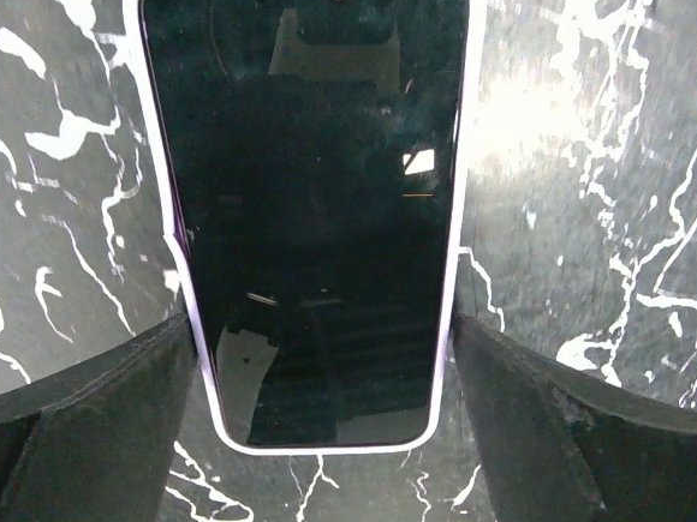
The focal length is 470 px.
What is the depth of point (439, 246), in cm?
12.9
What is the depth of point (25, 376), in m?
0.16
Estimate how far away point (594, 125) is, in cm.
12.2
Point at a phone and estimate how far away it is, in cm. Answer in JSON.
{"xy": [316, 205], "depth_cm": 12.3}
